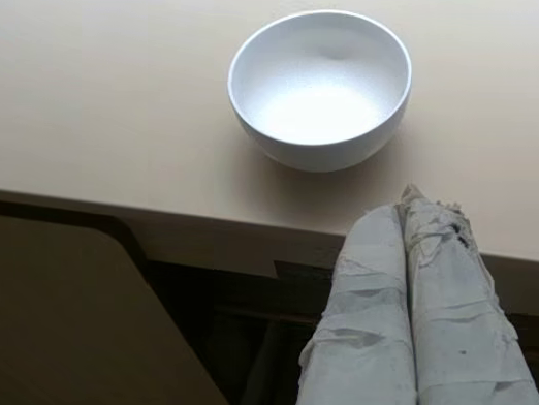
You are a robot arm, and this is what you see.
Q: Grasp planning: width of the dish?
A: 113 mm
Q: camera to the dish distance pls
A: 459 mm
